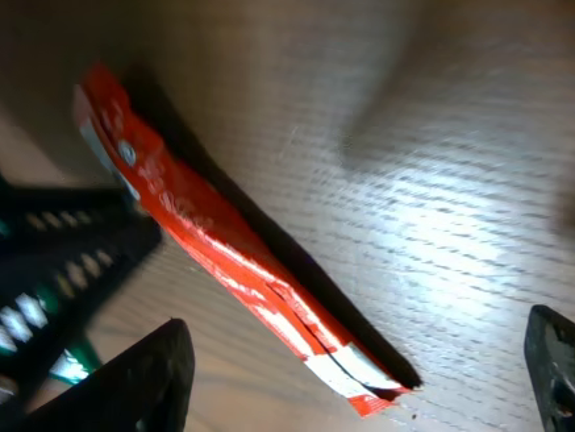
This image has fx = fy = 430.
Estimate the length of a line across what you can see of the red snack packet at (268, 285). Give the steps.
Real size ≈ 15.4 cm
Edge pixels: (76, 88), (387, 406)
Apparent size = √((387 - 76)² + (406 - 88)²) = 445 px
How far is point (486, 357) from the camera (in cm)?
13.5
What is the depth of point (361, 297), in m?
0.143
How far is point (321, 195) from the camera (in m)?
0.130
